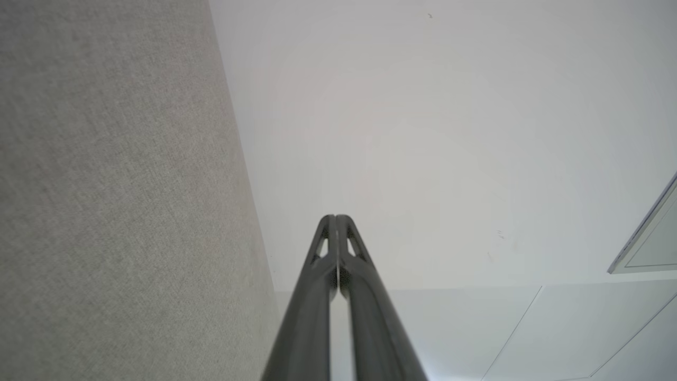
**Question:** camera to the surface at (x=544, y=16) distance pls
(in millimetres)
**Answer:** 403mm

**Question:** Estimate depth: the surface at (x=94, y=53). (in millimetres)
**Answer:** 146mm

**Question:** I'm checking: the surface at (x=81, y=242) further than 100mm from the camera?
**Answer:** yes

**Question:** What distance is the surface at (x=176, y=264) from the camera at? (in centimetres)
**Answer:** 21.1cm

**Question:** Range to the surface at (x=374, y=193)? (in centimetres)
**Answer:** 63.4cm

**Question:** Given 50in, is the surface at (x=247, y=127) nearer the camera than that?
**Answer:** yes

